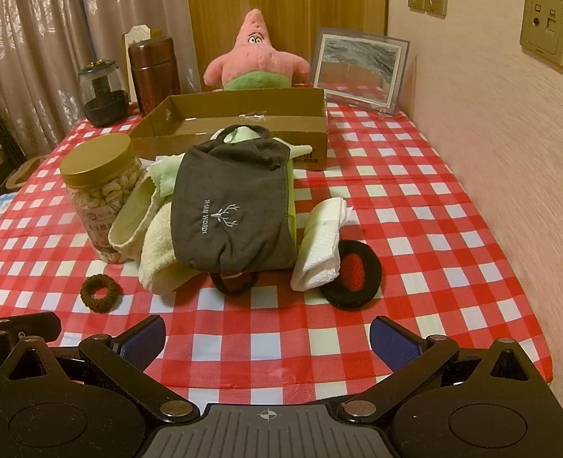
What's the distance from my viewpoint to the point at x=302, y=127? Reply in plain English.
Roughly 0.587 m.
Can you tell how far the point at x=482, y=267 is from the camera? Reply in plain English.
That's 0.325 m.
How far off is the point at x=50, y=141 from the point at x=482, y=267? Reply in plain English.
Estimated: 2.359 m.
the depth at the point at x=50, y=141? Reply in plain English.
Somewhere near 1.668 m.
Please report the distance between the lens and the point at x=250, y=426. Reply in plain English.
Close to 0.050 m.
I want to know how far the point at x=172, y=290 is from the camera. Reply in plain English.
Roughly 0.307 m from the viewpoint.
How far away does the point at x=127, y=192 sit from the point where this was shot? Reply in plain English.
Close to 0.319 m.
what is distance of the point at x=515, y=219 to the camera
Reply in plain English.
Roughly 0.322 m from the viewpoint.
